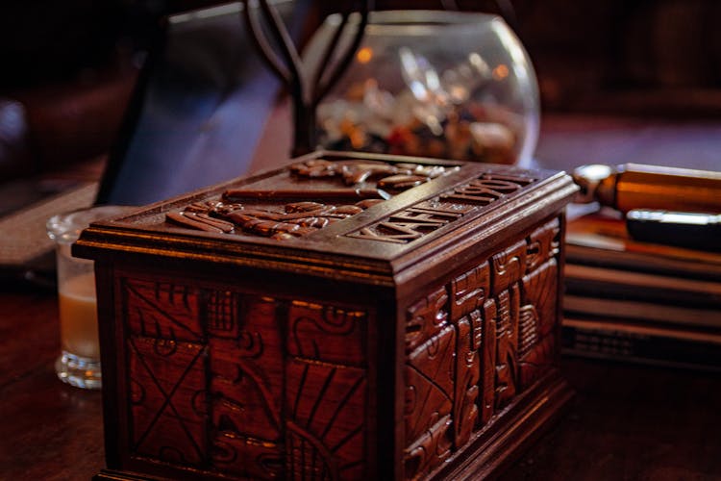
The maximum extent of the wooden box lid is roughly 23.7 cm.
Depth-wise, of the wooden box lid and the round glass bowl, the nearer is the wooden box lid.
In the comparison of the round glass bowl and the glass tumbler, the larger is the round glass bowl.
